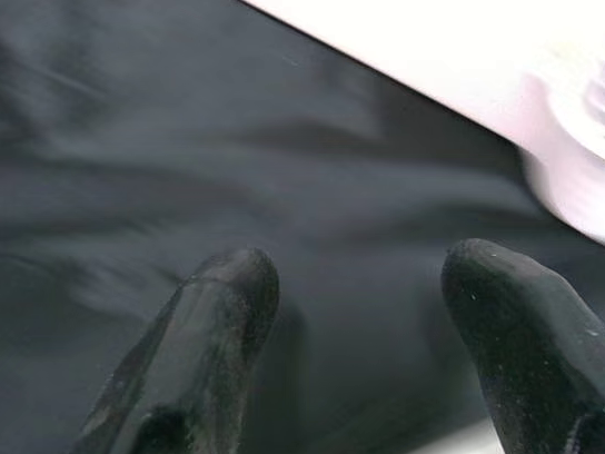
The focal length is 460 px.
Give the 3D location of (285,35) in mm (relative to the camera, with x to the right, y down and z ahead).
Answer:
(-9, -103, 244)

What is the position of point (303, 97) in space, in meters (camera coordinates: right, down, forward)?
(0.001, -0.064, 0.222)

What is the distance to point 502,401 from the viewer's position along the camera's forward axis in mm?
73

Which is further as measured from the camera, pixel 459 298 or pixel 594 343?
pixel 459 298

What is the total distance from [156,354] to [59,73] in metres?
0.226

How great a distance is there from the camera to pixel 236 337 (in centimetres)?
7.0

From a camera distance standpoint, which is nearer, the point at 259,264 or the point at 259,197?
the point at 259,264

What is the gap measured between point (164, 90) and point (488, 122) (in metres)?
0.157

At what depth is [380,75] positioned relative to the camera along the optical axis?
8.84 inches

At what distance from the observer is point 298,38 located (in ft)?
0.795

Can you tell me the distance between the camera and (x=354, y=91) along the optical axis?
22.1 cm

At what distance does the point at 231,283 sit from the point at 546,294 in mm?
50

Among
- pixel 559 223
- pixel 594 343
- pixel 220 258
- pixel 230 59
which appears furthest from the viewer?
pixel 230 59

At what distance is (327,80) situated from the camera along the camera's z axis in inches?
8.93

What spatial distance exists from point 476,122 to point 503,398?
0.504 ft

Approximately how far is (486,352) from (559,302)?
1.9 cm

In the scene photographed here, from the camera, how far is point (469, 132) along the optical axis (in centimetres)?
19.9

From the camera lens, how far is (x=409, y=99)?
0.215 m

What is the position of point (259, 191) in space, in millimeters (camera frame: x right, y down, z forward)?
(-18, -15, 190)

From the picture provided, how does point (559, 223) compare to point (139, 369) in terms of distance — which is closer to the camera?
point (139, 369)

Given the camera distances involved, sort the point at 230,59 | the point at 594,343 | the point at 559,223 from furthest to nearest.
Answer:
1. the point at 230,59
2. the point at 559,223
3. the point at 594,343

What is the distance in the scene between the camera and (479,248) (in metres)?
0.087
